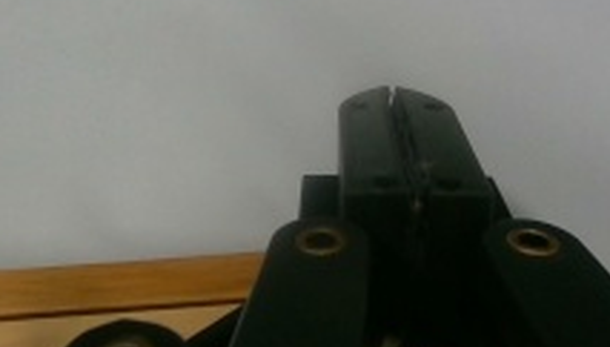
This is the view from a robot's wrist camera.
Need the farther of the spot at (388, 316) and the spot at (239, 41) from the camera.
spot at (239, 41)
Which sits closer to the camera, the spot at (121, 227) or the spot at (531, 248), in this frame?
spot at (531, 248)
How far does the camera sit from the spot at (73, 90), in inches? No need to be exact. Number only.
7
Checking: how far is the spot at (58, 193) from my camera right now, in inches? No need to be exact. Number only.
6
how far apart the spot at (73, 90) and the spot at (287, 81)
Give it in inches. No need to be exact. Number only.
2
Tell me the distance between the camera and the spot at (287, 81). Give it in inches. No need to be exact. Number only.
6
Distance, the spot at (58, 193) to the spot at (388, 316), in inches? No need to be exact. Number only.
4
